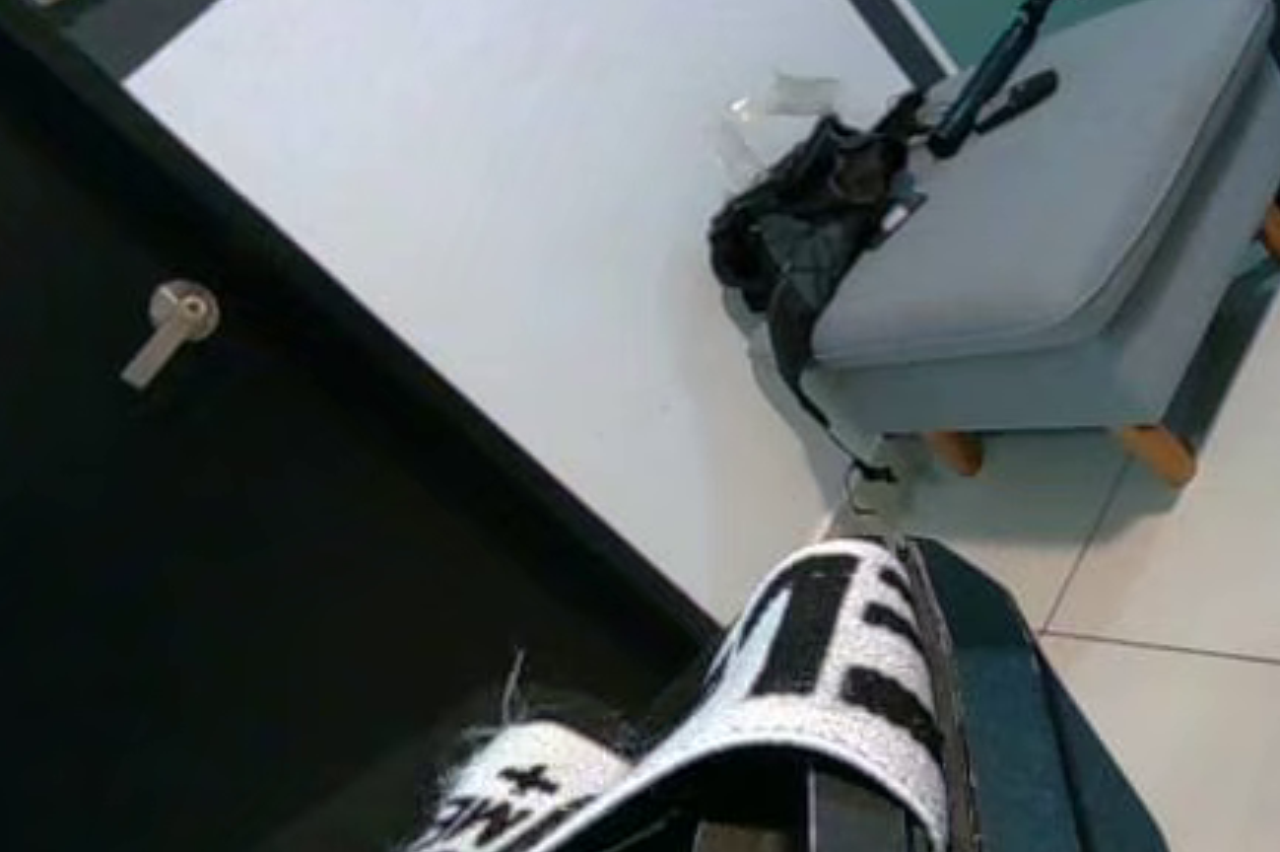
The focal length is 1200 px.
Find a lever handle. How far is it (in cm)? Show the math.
Position in the image: (169, 323)
Endpoints: (159, 373), (196, 283)
Size in pixels = sqrt((196 - 159)**2 + (373 - 283)**2) = 97 px
Actual size ~ 9.6 cm
Distance from the camera = focal length * actual size / size in pixels = 1200 * 9.6 / 97 = 118.8 cm
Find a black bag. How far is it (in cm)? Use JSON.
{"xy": [811, 211], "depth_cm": 129.2}
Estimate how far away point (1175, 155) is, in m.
1.097
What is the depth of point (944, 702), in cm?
8.2
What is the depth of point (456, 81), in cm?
121.4
